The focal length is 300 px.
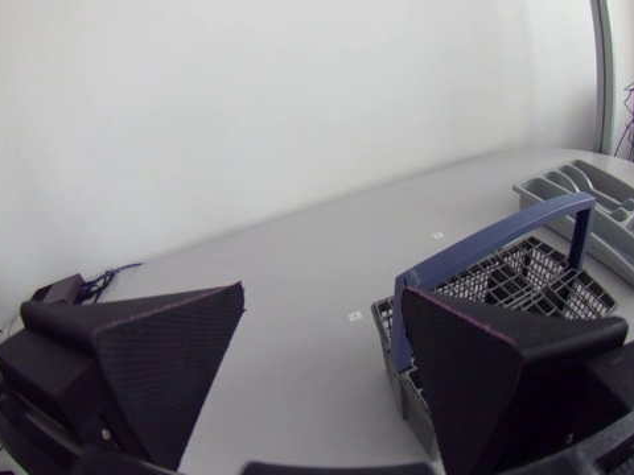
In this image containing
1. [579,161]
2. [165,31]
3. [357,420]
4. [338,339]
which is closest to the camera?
[357,420]

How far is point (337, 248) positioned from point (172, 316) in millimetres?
520

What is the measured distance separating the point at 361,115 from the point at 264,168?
26.4cm

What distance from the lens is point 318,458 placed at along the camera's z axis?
26.1 cm

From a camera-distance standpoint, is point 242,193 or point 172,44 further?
point 242,193

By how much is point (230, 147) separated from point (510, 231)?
0.61 meters

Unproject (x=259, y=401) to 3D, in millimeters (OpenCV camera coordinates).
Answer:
(-76, 212, 340)

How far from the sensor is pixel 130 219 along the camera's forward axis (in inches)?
26.29

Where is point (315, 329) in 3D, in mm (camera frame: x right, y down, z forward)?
(-4, 135, 427)

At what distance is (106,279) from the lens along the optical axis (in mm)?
666

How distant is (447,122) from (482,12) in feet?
1.20

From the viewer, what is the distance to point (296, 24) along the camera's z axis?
53.3cm

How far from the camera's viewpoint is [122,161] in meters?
0.59

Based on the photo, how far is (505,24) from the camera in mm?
591

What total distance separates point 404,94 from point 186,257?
67.5 centimetres

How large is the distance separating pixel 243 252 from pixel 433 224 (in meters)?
0.41

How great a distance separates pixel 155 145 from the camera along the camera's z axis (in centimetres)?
59.8

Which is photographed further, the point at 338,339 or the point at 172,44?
the point at 172,44

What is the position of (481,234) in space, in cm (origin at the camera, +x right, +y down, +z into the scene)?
(10.9, -0.1, 17.7)

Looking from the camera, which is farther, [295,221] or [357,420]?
[295,221]

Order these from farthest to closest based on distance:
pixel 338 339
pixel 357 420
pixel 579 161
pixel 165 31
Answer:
pixel 579 161 > pixel 165 31 > pixel 338 339 > pixel 357 420

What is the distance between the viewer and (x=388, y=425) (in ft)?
0.91

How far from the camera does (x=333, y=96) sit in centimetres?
63.5
